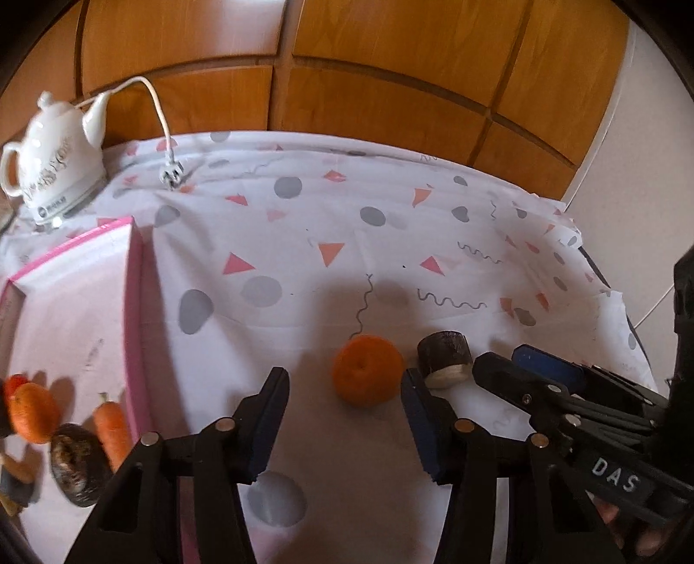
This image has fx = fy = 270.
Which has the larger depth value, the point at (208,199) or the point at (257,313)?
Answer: The point at (208,199) is the more distant one.
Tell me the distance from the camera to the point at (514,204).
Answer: 44.0 cm or so.
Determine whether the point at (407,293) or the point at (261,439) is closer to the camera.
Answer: That's the point at (261,439).
